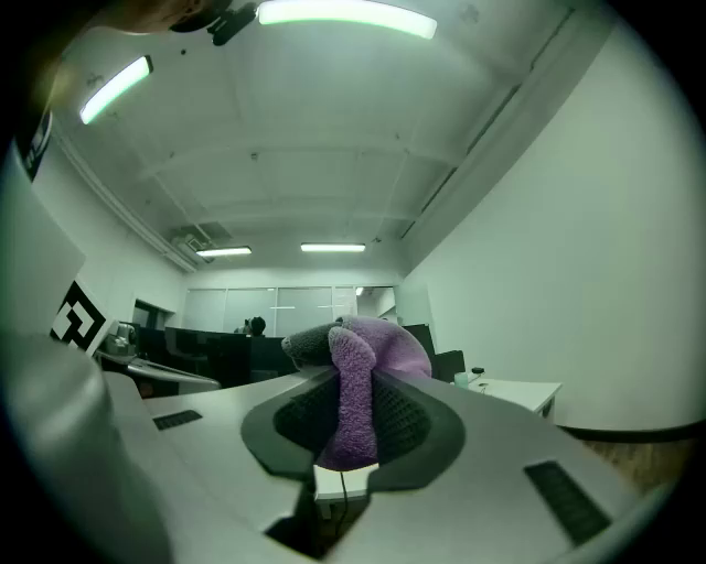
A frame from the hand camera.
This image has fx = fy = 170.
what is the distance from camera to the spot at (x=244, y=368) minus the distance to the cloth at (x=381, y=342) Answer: 0.63 meters
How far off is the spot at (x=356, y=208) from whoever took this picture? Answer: 3.23 meters
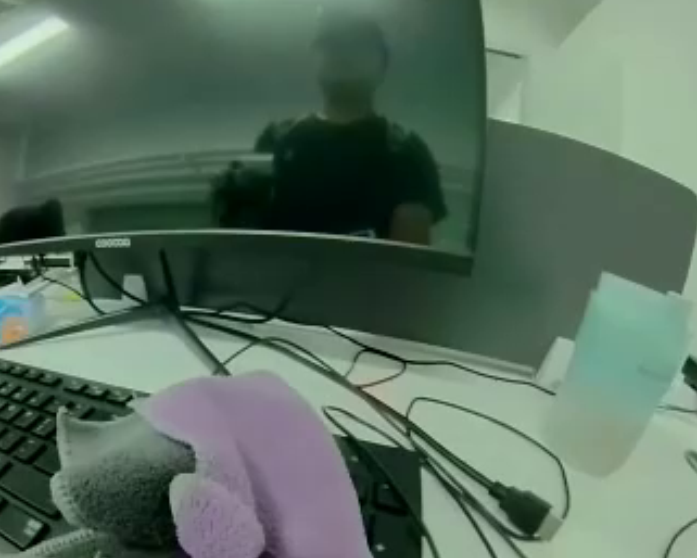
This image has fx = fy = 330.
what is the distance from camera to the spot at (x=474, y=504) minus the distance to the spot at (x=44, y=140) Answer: -0.11 meters
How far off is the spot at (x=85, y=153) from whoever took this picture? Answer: 0.28 meters
